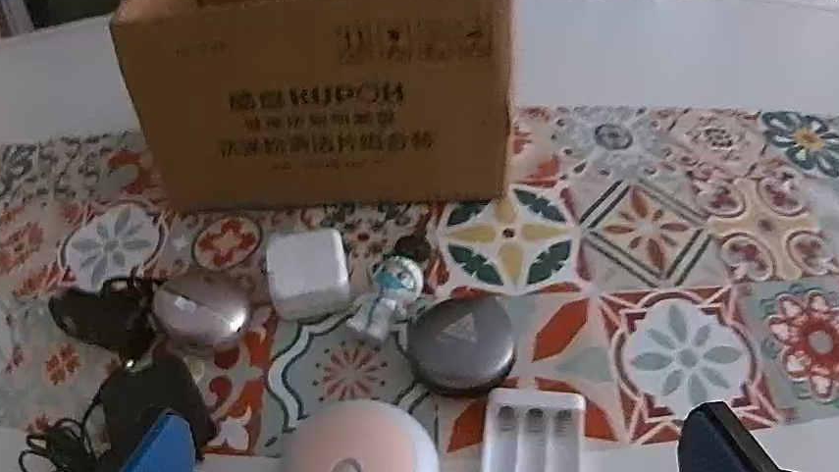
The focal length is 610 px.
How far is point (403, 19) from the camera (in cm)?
29.7
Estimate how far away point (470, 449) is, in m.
0.279
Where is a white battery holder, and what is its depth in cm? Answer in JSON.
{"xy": [531, 459], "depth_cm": 26.7}
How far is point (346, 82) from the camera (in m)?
0.325
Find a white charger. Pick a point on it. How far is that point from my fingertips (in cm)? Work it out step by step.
Where the fingertips would meet: at (438, 404), depth ≈ 12.9 cm
White charger: at (307, 264), depth ≈ 32.8 cm
Forward = object depth - fingertip depth = 32.8 - 12.9 = 19.9 cm
Right of the fingertips ≈ -7.0 cm
Down from the fingertips ≈ -2.2 cm
Distance = √(forward² + right² + down²) = √(19.9² + (-7.0)² + (-2.2)²) = 21.2 cm
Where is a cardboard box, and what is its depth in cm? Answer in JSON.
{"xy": [302, 65], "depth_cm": 31.7}
